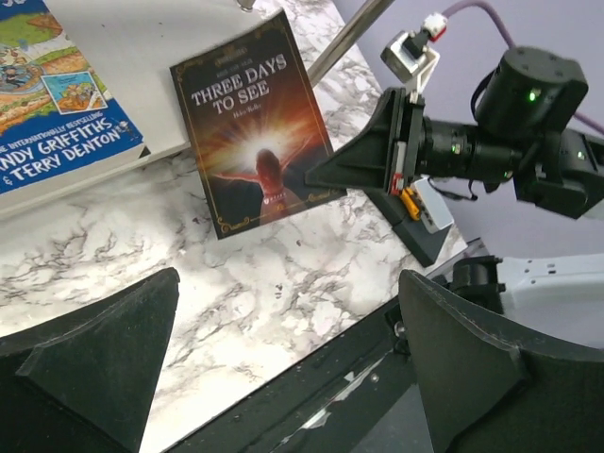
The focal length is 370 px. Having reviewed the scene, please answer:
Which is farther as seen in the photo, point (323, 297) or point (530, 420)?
point (323, 297)

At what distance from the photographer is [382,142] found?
0.361 metres

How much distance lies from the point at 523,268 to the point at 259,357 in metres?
0.378

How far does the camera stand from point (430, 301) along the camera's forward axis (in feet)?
0.368

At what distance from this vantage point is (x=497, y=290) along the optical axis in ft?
1.667

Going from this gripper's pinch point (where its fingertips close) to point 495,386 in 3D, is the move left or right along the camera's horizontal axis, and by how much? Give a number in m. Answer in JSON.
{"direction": "right", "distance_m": 0.046}

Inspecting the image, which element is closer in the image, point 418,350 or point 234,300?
point 418,350

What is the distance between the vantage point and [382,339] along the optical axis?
560mm

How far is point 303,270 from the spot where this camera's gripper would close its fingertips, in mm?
376

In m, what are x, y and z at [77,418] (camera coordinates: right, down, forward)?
(-0.052, 0.043, 0.083)

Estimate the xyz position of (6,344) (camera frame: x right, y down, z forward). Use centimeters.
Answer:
(-6.2, 2.4, 7.6)

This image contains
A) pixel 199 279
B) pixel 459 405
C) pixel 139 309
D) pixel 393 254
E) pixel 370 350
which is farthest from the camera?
pixel 393 254

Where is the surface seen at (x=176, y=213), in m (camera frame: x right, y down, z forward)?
(-0.155, -0.021, 0.442)

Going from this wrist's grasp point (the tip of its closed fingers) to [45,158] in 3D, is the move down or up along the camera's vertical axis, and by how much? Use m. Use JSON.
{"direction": "up", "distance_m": 0.076}

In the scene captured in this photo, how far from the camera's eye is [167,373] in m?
0.369

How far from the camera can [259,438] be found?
1.295 feet

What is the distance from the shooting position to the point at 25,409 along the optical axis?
0.220 ft

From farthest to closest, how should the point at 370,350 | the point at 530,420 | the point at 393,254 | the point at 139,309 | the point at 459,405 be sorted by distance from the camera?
the point at 393,254, the point at 370,350, the point at 139,309, the point at 459,405, the point at 530,420

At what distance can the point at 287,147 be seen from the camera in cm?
38.0

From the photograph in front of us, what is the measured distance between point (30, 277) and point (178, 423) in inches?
7.62

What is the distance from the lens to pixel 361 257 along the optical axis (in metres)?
0.606

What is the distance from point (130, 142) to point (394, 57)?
26.1 centimetres

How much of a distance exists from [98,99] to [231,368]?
11.79 inches

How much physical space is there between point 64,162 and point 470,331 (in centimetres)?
31.7

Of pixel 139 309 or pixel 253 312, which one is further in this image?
pixel 253 312

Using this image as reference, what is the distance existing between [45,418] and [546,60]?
0.391m

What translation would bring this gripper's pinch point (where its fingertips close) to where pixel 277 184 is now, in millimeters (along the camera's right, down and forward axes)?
(-21, -67, 233)
